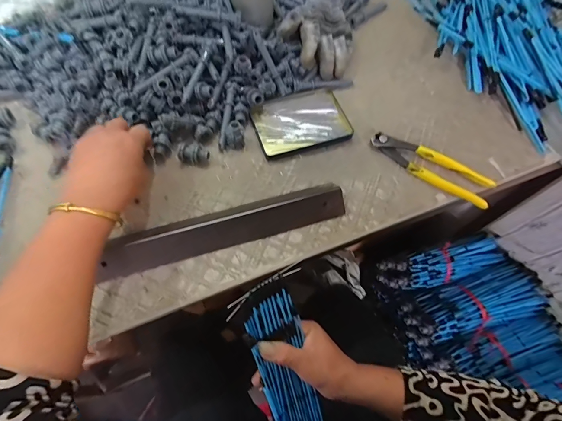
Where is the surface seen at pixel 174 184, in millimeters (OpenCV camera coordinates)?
(-134, -33, 417)

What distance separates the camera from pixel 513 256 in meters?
0.816

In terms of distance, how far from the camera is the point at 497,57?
0.490 metres

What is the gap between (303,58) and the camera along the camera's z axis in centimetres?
48.5

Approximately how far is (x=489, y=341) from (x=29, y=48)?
0.996 meters

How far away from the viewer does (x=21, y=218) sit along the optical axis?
15.45 inches

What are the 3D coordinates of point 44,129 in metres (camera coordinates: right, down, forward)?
(-0.302, -0.104, 0.420)

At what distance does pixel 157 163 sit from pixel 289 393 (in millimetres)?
335

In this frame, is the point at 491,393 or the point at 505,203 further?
the point at 505,203

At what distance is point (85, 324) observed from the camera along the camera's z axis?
0.860 ft

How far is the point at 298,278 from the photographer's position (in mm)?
967

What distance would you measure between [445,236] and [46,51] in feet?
3.152

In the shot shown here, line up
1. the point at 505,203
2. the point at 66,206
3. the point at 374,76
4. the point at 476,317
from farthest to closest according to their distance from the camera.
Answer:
1. the point at 505,203
2. the point at 476,317
3. the point at 374,76
4. the point at 66,206

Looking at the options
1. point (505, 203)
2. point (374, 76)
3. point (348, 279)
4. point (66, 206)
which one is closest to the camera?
point (66, 206)

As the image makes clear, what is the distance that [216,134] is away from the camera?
1.473 feet

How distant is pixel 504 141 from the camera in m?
0.473

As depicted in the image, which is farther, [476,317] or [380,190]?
[476,317]

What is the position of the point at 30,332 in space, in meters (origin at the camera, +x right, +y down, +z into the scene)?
(-0.172, 0.084, 0.225)

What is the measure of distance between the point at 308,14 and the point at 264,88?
17.1 centimetres

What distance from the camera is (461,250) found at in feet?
2.630

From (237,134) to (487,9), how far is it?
0.443 m

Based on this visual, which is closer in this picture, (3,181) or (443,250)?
(3,181)

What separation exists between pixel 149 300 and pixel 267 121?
28.0 cm
